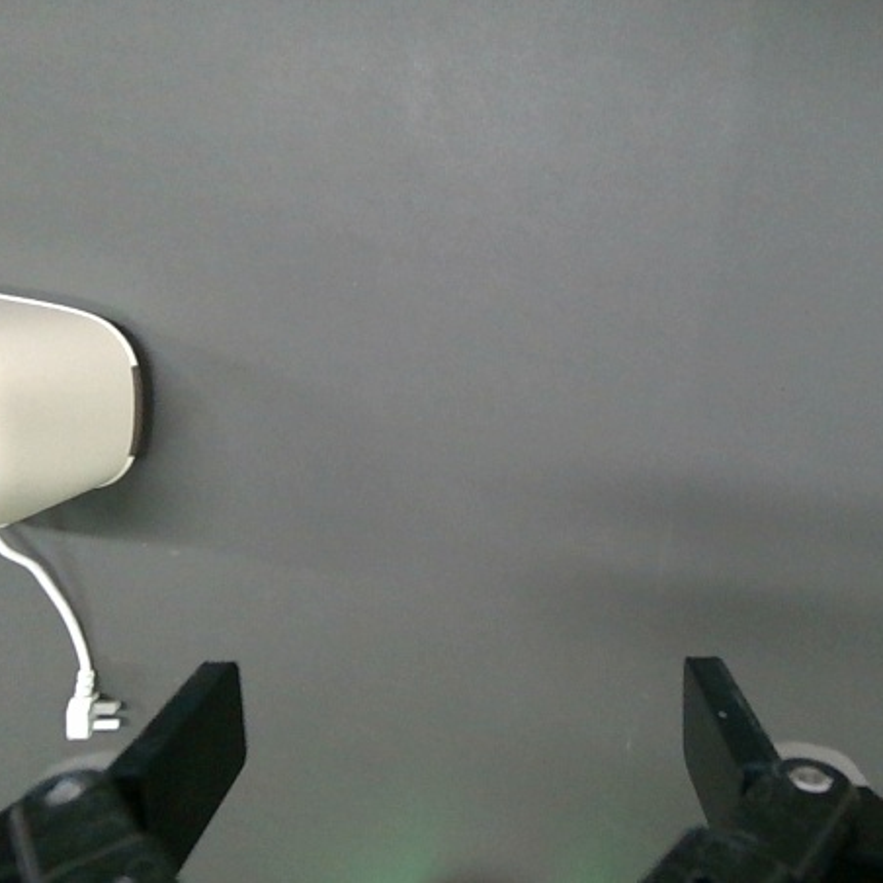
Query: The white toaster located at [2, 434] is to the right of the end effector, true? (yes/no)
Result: No
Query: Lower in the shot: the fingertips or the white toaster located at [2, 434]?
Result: The fingertips
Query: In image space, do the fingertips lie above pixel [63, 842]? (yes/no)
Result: Yes
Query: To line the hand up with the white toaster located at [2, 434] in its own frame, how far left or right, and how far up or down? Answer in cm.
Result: Left 28.7 cm, up 3.1 cm
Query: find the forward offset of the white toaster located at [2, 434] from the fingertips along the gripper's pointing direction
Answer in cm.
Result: 27.5 cm
